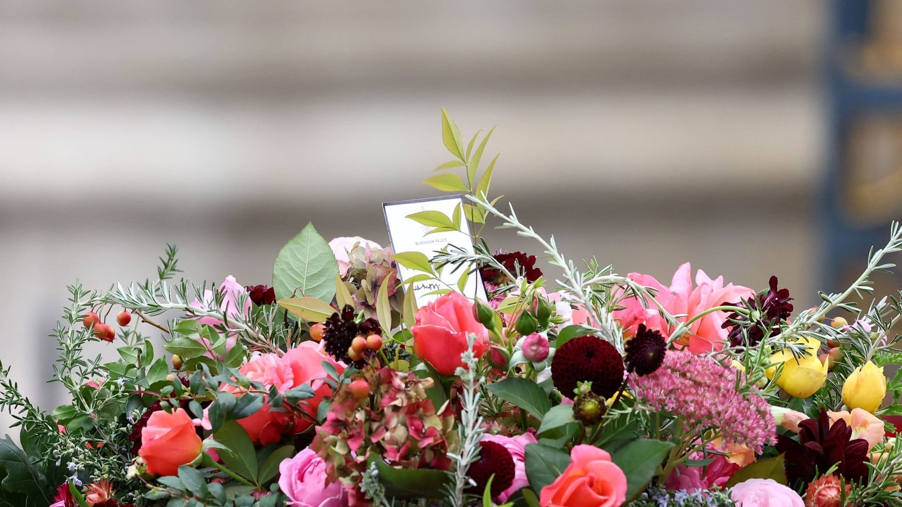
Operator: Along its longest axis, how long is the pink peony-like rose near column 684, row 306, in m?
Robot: Roughly 0.128 m.
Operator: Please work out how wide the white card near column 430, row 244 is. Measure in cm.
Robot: I'd put it at 8.3 cm.
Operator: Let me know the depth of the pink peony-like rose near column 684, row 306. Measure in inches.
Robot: I'd say 35.5 in.
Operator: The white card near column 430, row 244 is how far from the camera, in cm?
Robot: Roughly 93.7 cm from the viewpoint.
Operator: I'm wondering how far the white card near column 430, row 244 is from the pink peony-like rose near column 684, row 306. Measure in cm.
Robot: It comes to 25.6 cm.
